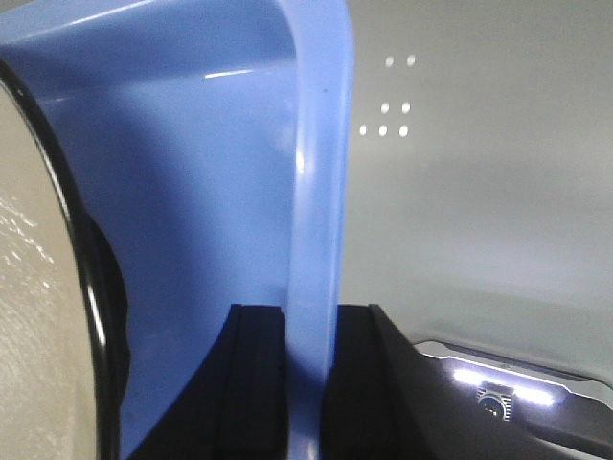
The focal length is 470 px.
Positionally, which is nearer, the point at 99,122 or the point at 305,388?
the point at 305,388

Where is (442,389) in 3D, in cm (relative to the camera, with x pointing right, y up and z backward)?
(2.2, -2.8, -7.7)

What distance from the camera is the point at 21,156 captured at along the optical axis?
13.1cm

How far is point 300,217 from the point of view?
0.331ft

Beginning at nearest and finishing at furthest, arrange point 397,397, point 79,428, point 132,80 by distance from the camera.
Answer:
point 397,397
point 79,428
point 132,80

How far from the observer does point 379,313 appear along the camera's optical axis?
10.3 centimetres

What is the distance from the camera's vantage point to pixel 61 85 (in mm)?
167

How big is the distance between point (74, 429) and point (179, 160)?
8.3cm

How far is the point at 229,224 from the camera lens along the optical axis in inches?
5.89

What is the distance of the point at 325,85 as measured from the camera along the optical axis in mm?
96

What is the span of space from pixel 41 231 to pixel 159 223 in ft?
0.119

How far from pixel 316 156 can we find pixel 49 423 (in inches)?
4.40

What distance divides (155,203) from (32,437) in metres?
0.079

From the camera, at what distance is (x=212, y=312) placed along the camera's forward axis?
0.153m

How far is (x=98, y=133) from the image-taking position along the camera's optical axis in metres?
0.167

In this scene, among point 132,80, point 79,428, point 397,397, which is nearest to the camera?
point 397,397

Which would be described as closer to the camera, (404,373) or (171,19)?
(404,373)

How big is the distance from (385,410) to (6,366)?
5.03 inches

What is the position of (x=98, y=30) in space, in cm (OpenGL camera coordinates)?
(-6.0, 5.3, -13.8)

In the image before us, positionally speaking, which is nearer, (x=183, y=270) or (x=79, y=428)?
(x=79, y=428)

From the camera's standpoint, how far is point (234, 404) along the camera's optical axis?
7.5 cm

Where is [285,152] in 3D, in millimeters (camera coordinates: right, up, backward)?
(-6, 18, -139)

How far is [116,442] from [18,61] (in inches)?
5.03
